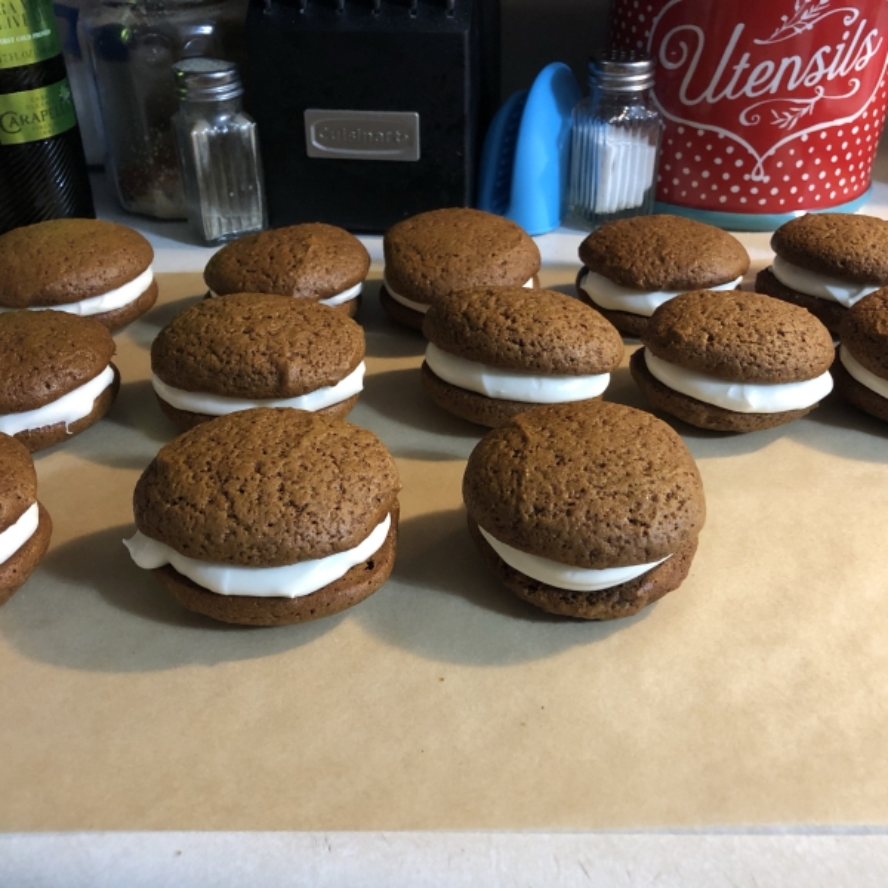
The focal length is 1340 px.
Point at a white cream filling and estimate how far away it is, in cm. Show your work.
Position in the image: (259, 574)
Edges: (141, 566), (381, 548)
Apparent size = sqrt((381 - 141)^2 + (566 - 548)^2) = 241 px
Physical size ≈ 7.7 cm
Depth = focal length * physical size / apparent size = 1340 * 7.7 / 241 = 42.8 cm
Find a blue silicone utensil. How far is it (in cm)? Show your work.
Position in the image: (530, 153)
Edges: (514, 221), (552, 62)
Apparent size = sqrt((552 - 514)^2 + (221 - 62)^2) = 163 px
Physical size ≈ 7.9 cm
Depth = focal length * physical size / apparent size = 1340 * 7.9 / 163 = 64.9 cm
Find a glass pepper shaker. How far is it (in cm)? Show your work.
Position in the image: (218, 151)
Edges: (202, 58), (231, 239)
Apparent size = sqrt((231 - 202)^2 + (239 - 58)^2) = 183 px
Physical size ≈ 8.6 cm
Depth = focal length * physical size / apparent size = 1340 * 8.6 / 183 = 63.0 cm
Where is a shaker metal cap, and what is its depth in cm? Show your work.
Position in the image: (207, 80)
Edges: (173, 76), (241, 83)
Apparent size = sqrt((241 - 173)^2 + (83 - 76)^2) = 68 px
Physical size ≈ 3.1 cm
Depth = focal length * physical size / apparent size = 1340 * 3.1 / 68 = 61.1 cm
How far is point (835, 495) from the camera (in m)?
0.488
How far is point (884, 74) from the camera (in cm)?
62.6
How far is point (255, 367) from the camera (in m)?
0.492
